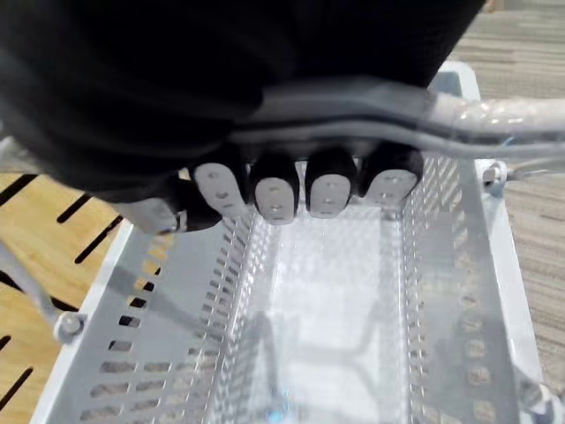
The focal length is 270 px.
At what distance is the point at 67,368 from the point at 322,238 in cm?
31.5

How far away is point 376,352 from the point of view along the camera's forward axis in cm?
30.0

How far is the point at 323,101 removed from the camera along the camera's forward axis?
0.062 meters

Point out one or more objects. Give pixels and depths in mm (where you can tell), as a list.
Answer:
- basket [440,291]: 191 mm
- wire handle [371,96]

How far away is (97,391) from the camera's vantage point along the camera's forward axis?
160mm

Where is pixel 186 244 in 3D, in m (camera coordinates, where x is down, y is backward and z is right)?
(0.020, -0.242, -0.080)

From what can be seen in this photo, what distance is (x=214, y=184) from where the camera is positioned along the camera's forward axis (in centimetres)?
8.2

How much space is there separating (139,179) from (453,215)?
189 mm

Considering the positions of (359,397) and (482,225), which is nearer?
(482,225)

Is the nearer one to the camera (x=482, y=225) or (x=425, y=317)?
(x=482, y=225)

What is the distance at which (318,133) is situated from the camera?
0.071 m

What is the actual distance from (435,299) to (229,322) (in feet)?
0.731

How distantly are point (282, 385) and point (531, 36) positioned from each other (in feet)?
5.352

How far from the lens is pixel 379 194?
0.089m

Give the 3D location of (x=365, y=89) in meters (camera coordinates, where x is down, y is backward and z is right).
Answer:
(-0.030, -0.060, 0.020)

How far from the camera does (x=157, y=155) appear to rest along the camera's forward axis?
0.203 ft

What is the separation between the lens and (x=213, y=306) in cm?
29.6

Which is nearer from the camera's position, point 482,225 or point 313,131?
point 313,131
